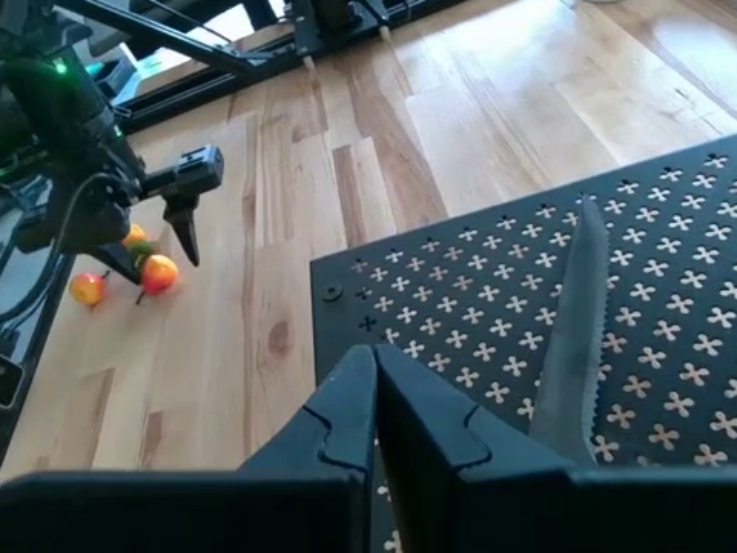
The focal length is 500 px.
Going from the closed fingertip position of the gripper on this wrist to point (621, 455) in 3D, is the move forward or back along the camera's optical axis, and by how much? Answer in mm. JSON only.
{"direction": "forward", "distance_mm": 33}

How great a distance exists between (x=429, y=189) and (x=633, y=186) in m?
0.25

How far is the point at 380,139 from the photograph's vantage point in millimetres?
514

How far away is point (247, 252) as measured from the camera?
461 millimetres

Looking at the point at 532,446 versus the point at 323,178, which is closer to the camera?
the point at 532,446

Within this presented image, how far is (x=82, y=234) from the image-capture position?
1.151ft

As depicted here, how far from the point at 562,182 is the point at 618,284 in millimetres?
248

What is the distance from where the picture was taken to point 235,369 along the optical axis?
0.38m

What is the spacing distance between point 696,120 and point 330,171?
310mm

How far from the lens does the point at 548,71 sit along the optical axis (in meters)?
0.50

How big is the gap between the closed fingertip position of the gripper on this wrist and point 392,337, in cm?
8.1

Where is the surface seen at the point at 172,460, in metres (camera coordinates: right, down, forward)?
(-0.140, 0.131, 0.343)

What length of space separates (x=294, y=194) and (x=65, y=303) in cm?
26.7

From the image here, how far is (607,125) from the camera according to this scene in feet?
1.40

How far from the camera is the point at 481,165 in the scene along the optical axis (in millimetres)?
442

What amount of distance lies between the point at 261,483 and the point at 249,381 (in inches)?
13.75

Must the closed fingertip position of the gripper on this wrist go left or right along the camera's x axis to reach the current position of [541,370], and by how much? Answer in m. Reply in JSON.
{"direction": "right", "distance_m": 0.053}

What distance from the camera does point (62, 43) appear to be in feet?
1.10

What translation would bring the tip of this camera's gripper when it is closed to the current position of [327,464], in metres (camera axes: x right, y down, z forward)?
(-0.007, 0.004, -0.052)

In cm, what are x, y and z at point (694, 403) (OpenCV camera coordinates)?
(9.2, 3.6, 14.6)

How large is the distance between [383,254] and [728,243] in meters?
0.12

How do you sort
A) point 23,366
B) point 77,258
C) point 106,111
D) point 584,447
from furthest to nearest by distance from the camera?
point 77,258
point 23,366
point 106,111
point 584,447

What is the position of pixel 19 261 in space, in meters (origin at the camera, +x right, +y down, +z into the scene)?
(-1.659, -0.069, 2.215)

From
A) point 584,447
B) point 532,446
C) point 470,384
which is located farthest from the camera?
point 470,384

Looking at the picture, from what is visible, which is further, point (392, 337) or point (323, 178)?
point (323, 178)

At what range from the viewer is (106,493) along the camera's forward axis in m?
0.03

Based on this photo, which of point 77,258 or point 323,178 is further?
point 77,258
